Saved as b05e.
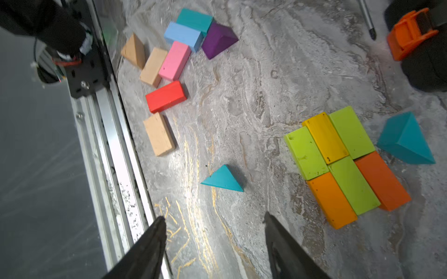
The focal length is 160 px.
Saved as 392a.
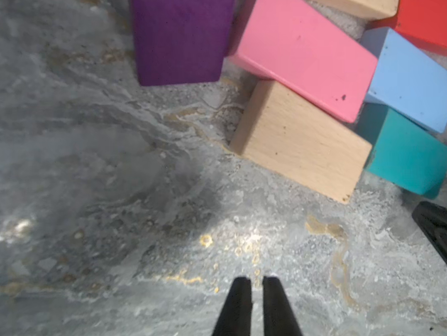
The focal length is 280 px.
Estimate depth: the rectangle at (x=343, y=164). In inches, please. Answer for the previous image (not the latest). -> 7.8
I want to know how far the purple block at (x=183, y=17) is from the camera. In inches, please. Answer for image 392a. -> 3.1
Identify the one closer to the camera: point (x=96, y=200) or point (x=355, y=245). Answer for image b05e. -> point (x=355, y=245)
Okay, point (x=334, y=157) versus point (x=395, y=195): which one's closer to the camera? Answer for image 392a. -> point (x=334, y=157)
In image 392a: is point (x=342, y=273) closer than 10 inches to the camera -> Yes
